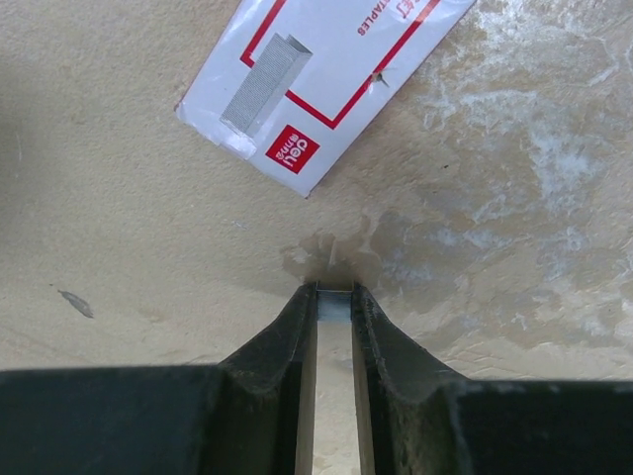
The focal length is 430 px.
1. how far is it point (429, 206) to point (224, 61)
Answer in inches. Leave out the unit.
2.8
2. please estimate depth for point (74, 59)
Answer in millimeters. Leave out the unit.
111
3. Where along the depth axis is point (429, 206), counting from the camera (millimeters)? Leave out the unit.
129
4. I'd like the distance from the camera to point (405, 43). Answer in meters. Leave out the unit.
0.093
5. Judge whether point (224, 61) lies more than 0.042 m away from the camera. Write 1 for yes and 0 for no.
1
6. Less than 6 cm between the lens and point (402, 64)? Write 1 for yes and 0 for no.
0
